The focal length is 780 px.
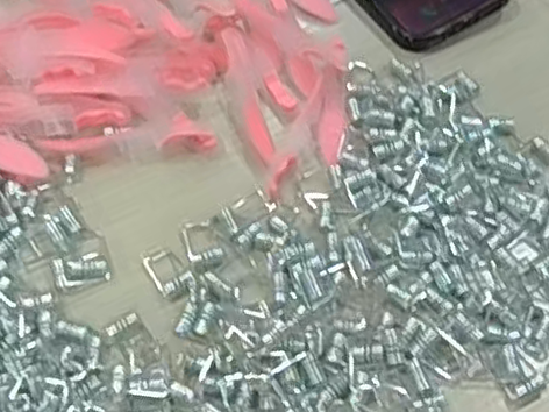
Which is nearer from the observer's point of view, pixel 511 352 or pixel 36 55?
pixel 511 352

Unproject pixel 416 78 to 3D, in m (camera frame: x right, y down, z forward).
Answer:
(0.073, -0.065, 0.390)

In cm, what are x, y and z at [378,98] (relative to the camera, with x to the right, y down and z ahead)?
(5.2, -5.3, 38.2)

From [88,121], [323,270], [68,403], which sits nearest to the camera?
[68,403]

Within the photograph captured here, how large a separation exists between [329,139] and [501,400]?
144mm

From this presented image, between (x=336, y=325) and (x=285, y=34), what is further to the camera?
(x=285, y=34)

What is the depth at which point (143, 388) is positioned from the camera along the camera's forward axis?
0.302 metres

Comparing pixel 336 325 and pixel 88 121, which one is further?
pixel 88 121

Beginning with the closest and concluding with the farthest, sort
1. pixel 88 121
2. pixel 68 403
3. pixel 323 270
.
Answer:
pixel 68 403
pixel 323 270
pixel 88 121

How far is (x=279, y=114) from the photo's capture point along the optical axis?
384mm

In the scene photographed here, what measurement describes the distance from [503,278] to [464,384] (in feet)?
0.170

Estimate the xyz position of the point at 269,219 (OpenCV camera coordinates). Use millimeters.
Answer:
(-2, 6, 345)

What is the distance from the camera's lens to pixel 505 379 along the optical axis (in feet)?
0.994

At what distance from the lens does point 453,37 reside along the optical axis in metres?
0.408

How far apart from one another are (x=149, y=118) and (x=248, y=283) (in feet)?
0.337

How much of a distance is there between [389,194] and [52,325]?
153 millimetres

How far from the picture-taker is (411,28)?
16.17 inches

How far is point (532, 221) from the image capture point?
0.342 metres

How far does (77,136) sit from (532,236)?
215 millimetres

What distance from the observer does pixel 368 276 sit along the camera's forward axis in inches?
12.90

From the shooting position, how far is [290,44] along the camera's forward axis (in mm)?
397

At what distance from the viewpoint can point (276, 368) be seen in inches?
11.89

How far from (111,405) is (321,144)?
153mm
